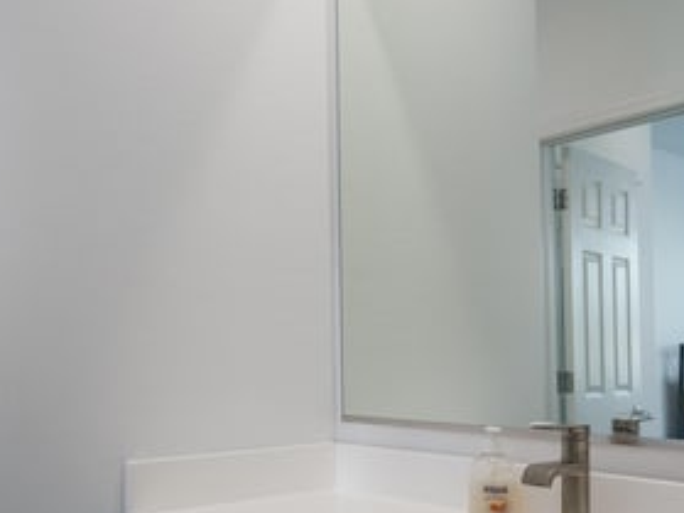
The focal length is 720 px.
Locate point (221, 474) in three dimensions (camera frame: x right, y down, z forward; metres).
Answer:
(-0.22, 0.40, 1.27)

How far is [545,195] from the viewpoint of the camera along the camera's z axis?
1.35 metres

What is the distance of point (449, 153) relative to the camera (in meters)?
1.50

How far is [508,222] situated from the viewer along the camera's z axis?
1395 mm

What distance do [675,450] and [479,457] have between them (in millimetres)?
268

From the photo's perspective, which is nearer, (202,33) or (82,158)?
(82,158)

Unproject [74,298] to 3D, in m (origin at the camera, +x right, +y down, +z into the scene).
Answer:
(-0.44, 0.07, 1.12)

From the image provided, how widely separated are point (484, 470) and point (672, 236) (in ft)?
1.45

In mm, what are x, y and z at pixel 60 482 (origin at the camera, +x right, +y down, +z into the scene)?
(-447, 358, 1057)

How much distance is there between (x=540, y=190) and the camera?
1354mm

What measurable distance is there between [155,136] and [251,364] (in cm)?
46

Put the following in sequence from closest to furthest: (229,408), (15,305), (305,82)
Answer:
(15,305) → (229,408) → (305,82)

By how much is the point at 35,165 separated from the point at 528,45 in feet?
2.81

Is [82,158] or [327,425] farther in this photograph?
[327,425]

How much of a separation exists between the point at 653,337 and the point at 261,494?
696 mm

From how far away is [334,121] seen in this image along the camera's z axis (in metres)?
1.60

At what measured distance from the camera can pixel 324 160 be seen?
1580mm

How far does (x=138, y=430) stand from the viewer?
1.17m

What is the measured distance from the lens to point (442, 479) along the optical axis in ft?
4.39

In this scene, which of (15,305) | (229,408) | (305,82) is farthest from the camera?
(305,82)

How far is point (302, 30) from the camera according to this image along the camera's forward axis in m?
1.56

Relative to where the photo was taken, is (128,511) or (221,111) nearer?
(128,511)

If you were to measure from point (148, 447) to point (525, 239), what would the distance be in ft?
2.45
